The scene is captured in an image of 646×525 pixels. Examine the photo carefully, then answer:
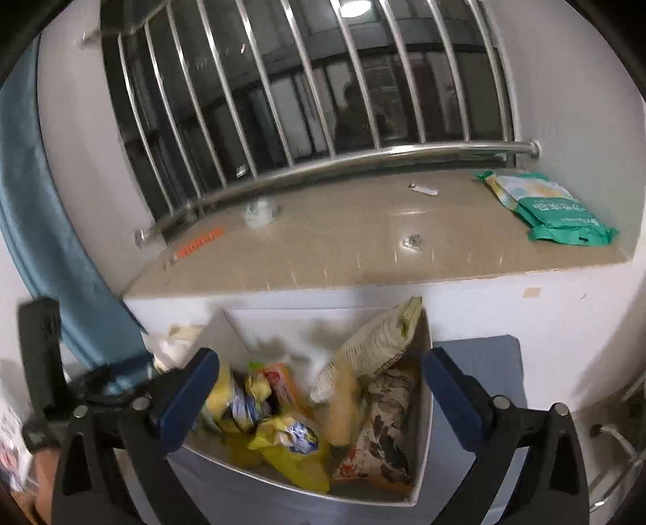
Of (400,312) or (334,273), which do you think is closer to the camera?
(400,312)

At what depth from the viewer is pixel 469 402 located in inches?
2.52

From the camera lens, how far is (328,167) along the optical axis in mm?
639

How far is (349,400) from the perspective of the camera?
0.23 metres

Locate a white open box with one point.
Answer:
(424,412)

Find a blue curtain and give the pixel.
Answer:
[52, 226]

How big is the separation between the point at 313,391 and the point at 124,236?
72.8 cm

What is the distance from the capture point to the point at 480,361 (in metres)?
0.29

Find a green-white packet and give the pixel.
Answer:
(553,210)

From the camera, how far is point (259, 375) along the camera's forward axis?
332 mm

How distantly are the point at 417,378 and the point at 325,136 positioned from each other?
2.007 ft

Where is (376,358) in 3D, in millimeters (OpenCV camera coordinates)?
(56, 79, 230)

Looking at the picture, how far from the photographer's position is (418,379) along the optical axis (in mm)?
255

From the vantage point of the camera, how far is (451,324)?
0.32m

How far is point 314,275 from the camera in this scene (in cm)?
36.3

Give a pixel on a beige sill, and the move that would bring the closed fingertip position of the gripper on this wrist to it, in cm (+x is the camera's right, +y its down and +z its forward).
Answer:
[363, 242], offset (7.3, -9.5, 27.3)

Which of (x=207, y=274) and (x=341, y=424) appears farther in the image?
(x=207, y=274)

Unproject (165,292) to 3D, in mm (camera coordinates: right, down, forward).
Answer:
(-330, 30, 465)

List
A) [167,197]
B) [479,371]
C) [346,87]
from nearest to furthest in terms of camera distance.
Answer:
[479,371] < [346,87] < [167,197]

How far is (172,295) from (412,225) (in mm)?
480

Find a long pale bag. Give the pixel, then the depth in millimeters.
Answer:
(379,343), 224 millimeters

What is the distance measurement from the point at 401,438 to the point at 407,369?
8.7 cm
